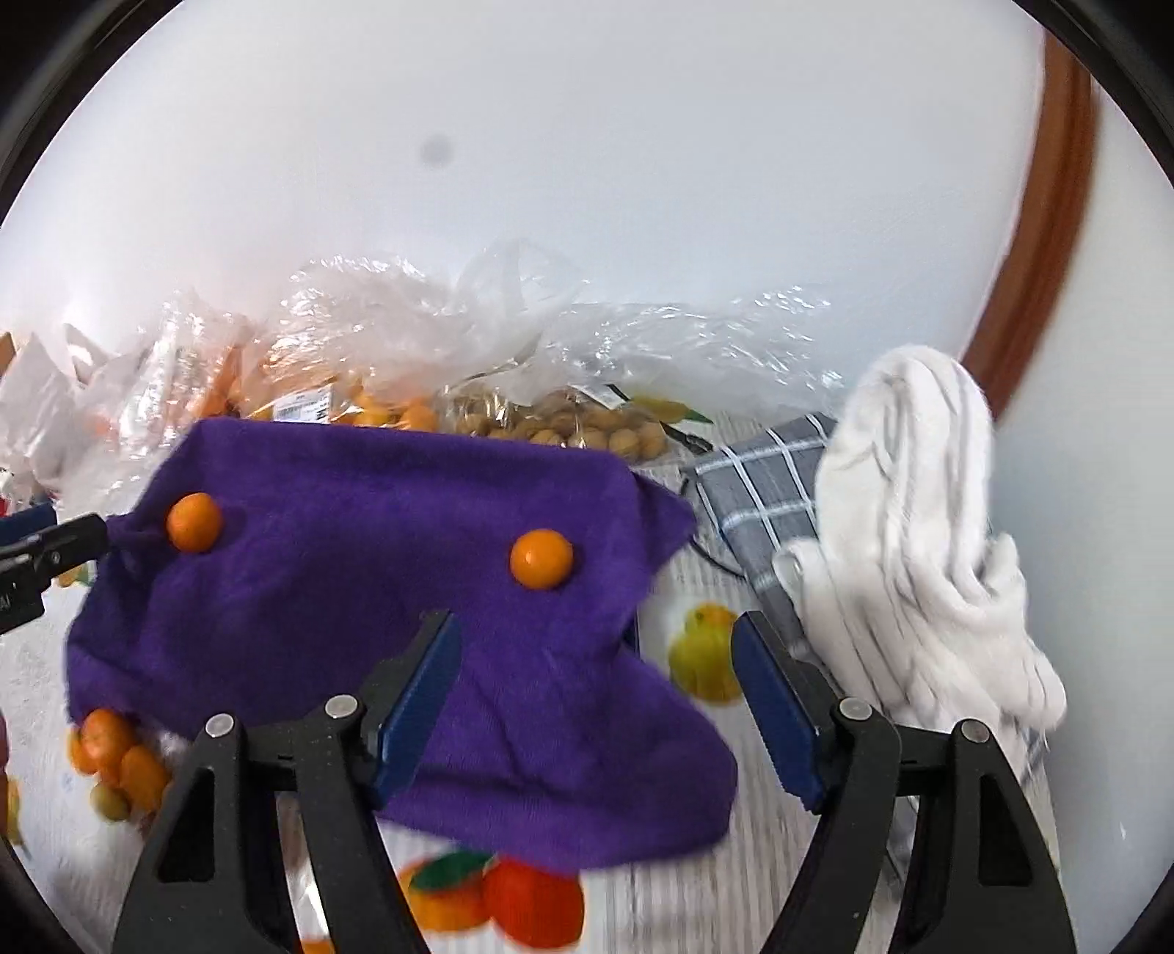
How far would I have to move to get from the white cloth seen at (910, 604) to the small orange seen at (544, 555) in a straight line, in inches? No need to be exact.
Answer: 8 in or so.
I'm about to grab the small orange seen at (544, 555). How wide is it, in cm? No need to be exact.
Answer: I'd put it at 3 cm.
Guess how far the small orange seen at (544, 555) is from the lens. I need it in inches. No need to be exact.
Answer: 9 in from the camera.
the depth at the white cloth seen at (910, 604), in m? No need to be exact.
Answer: 0.19 m, roughly.
